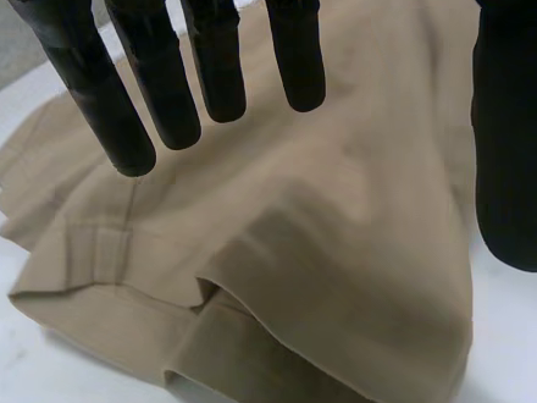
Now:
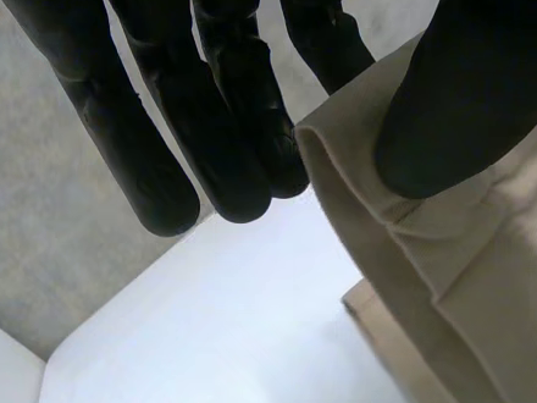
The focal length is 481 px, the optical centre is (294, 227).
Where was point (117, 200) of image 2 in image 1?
out of view
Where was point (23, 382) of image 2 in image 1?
out of view
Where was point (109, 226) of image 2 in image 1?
out of view
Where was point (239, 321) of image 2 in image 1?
out of view
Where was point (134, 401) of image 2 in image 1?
out of view
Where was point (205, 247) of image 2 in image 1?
out of view
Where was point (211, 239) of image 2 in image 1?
out of view
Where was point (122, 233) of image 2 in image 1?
out of view
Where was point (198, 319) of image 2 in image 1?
out of view
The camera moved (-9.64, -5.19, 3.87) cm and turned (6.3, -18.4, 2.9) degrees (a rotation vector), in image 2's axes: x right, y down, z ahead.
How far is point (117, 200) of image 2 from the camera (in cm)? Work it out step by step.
Match in image 1: out of view, so can't triangulate
Depth ≈ 73.7 cm
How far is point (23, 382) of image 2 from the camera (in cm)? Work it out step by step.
Match in image 1: out of view, so can't triangulate
Depth ≈ 65.9 cm
